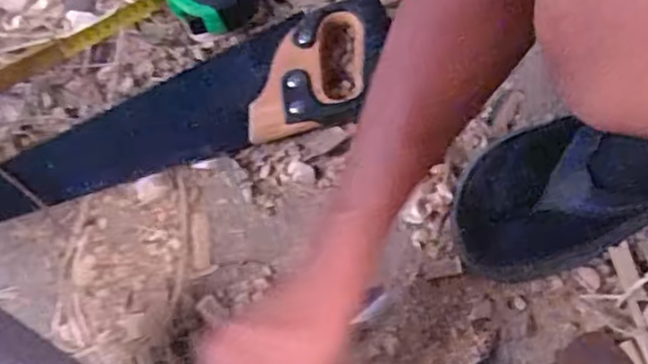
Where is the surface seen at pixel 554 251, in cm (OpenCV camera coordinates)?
(19.0, 5.7, 54.1)

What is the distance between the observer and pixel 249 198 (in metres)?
0.601

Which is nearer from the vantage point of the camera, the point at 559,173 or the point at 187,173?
the point at 559,173

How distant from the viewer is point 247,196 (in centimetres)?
60.2

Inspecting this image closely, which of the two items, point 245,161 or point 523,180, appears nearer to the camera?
point 523,180

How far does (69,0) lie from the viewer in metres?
0.688

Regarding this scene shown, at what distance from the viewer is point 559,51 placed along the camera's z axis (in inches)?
7.97

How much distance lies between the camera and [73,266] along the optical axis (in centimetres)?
60.3

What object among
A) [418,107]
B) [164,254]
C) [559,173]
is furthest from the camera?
[164,254]

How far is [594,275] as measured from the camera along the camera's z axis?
0.537m

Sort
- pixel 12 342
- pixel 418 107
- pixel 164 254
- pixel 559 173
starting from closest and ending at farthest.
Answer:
pixel 418 107 < pixel 12 342 < pixel 559 173 < pixel 164 254

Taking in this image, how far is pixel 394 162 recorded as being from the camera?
0.390 metres

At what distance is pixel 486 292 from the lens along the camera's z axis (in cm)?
54.7

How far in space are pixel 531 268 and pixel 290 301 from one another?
23.7 centimetres

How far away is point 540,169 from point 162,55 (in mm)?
364

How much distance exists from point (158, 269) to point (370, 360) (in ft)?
0.638

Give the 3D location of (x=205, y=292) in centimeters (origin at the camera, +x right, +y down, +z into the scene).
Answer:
(-9.6, 9.1, 57.5)

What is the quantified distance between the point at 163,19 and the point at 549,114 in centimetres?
37.5

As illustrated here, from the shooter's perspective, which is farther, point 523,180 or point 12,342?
point 523,180

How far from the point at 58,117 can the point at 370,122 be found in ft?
1.202

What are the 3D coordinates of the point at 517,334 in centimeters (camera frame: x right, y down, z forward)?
(15.5, 12.2, 53.3)

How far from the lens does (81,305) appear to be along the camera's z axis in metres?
0.576

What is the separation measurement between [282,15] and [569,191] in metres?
0.314
